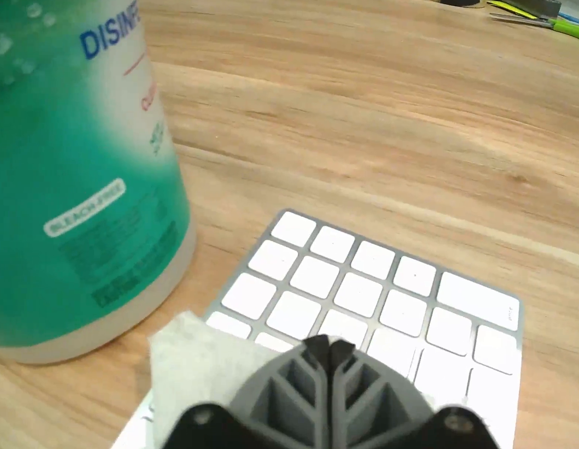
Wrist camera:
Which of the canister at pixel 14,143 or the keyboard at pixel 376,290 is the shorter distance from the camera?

The canister

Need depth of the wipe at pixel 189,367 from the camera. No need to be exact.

11cm

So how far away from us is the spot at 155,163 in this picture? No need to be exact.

12cm

